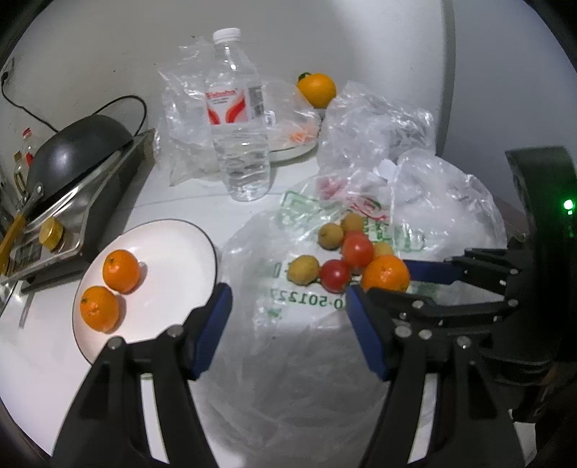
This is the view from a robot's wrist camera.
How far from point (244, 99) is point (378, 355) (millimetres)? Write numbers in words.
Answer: Two hundred forty-four millimetres
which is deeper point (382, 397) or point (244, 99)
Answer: Point (244, 99)
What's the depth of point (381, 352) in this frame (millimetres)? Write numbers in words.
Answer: Sixty-six millimetres
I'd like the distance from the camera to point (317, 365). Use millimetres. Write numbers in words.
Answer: One hundred thirty-six millimetres
